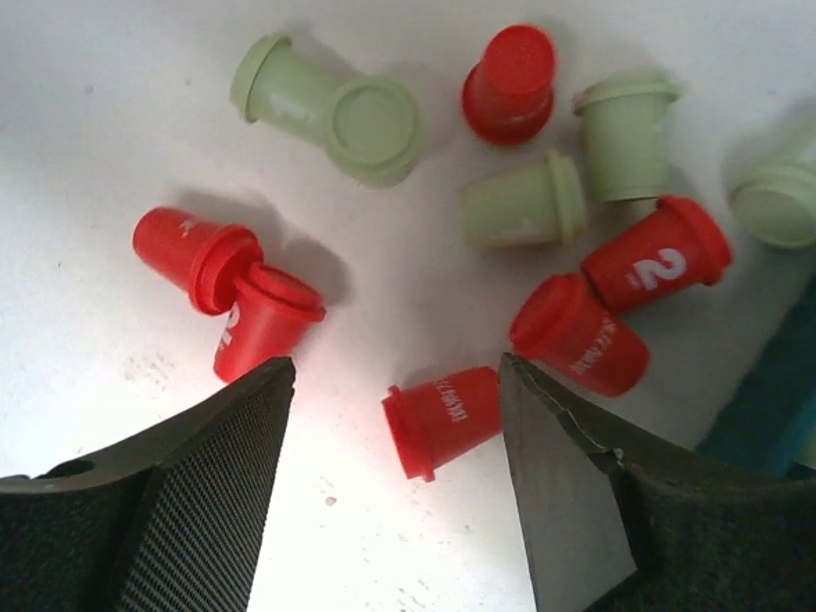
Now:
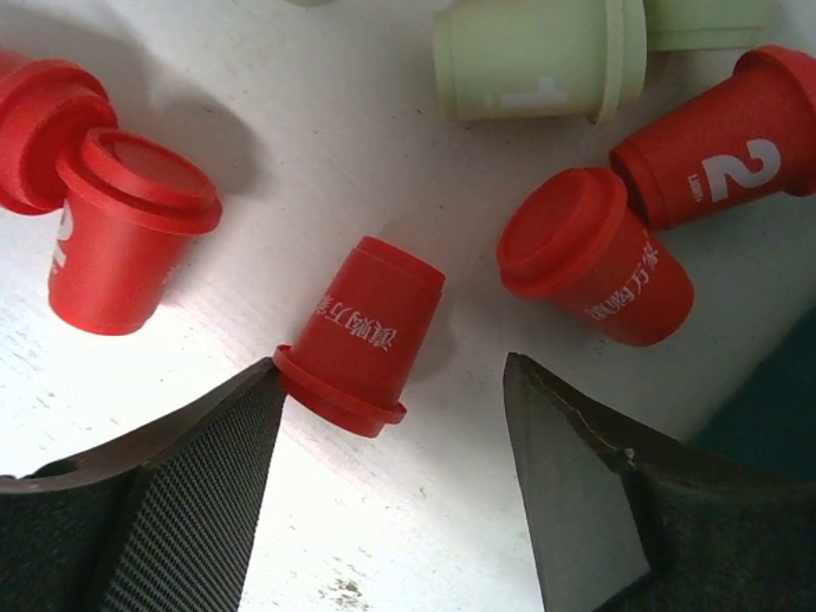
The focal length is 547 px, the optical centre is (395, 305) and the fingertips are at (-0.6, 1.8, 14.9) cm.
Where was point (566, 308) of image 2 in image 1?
[556, 364]
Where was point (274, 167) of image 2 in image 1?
[358, 285]
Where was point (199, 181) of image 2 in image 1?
[312, 293]
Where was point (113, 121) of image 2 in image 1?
[263, 259]
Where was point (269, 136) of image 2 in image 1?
[355, 266]
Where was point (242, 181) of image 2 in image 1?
[337, 294]
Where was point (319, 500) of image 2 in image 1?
[387, 536]
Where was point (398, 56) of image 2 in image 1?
[436, 214]
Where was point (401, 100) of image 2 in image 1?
[439, 240]
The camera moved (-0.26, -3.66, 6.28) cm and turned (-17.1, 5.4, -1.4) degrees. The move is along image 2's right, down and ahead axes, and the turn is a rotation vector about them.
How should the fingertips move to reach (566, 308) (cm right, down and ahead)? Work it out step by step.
In image 1: (556, 364)
Lens distortion: small
With the camera's turn undone = (556, 364) rotated by (17.1, -5.4, 1.4) degrees = (503, 203)
Parallax in y = 203 - 308 = -105 px
Pixels from centre = 203 - 305 = -102 px
Depth = (focal length * move down - pixels from centre * move ahead) / parallax = (547 * (-3.66) - (-102) * 6.28) / (-105) = (-2002.02 - (-640.56)) / (-105) = -1361.46 / (-105) = 13.0 cm
Right of the camera = (x - centre x) * depth / focal length = (566 - 395) * 13.0 / 547 = 4.1 cm
Down from the camera = (y - centre y) * depth / focal length = (308 - 305) * 13.0 / 547 = 0.1 cm
From the fingertips = (right, down, depth) - fingertips = (4.1, 0.1, 13.0) - (-0.6, 1.8, 14.9) = (4.7, -1.7, -1.9) cm
If I closed now, would that point be between the fingertips? no
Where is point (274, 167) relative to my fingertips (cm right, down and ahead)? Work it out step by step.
In image 1: (358, 285)
Lens distortion: small
With the camera's turn undone = (358, 285) rotated by (17.1, -5.4, 1.4) degrees = (304, 112)
Parallax in y = 112 - 167 = -55 px
Pixels from centre = 112 - 305 = -193 px
Depth = (focal length * move down - pixels from centre * move ahead) / parallax = (547 * (-3.66) - (-193) * 6.28) / (-55) = (-2002.02 - (-1212.04)) / (-55) = -789.98 / (-55) = 14.4 cm
Right of the camera = (x - centre x) * depth / focal length = (274 - 395) * 14.4 / 547 = -3.2 cm
Down from the camera = (y - centre y) * depth / focal length = (167 - 305) * 14.4 / 547 = -3.6 cm
From the fingertips = (right, down, depth) - fingertips = (-3.2, -3.6, 14.4) - (-0.6, 1.8, 14.9) = (-2.6, -5.4, -0.5) cm
If I closed now, would that point be between the fingertips? no
